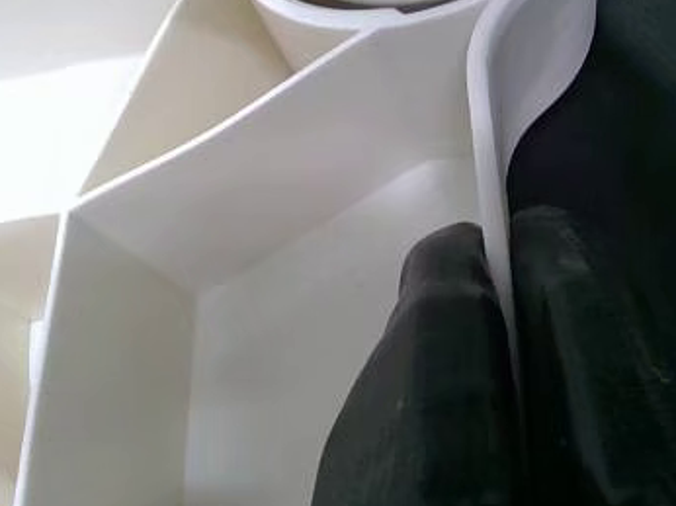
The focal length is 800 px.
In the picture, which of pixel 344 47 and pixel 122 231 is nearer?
pixel 344 47

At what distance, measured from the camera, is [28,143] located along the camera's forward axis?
195 millimetres

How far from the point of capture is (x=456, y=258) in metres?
0.079

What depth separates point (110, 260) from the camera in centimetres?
14.2

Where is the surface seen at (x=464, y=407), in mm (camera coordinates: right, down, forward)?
(10, 12, 62)

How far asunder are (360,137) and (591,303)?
7.0 centimetres

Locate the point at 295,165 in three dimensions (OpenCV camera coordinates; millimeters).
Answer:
(-7, -15, 134)

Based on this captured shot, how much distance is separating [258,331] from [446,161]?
1.84 inches

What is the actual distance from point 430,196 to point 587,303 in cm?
7.5

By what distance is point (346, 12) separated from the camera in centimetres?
11.1

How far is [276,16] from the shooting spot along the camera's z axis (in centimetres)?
11.9

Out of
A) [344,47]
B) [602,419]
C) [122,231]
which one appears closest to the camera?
[602,419]

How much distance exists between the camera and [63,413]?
124 mm

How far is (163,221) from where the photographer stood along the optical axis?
14.1cm

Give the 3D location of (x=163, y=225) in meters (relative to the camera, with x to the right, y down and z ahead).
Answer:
(-0.030, -0.005, 0.142)

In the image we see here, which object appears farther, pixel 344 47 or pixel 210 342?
pixel 210 342

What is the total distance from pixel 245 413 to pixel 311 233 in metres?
0.034

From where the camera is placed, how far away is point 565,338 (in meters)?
0.066

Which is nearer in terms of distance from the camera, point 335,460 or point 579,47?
point 335,460

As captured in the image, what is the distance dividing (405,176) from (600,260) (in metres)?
0.073

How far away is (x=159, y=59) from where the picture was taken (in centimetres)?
15.1

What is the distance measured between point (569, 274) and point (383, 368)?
19mm

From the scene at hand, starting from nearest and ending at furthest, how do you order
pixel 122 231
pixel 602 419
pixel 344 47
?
pixel 602 419
pixel 344 47
pixel 122 231
